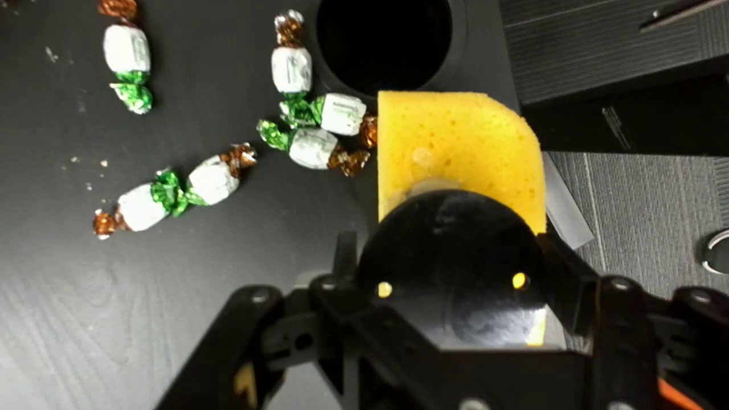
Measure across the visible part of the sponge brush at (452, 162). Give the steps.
Real size ~ 6.6 cm
Opposite edges: (378, 161), (543, 164)
Apparent size = sqrt((543 - 378)**2 + (164 - 161)**2) = 165 px
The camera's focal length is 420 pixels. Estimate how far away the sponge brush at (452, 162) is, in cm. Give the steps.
Distance = focal length * real size / apparent size = 420 * 6.6 / 165 = 16.8 cm
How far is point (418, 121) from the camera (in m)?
0.167
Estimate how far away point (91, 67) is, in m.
0.225
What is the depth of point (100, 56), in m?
0.224
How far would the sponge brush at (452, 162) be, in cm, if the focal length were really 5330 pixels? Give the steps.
Distance = focal length * real size / apparent size = 5330 * 6.6 / 165 = 213.2 cm
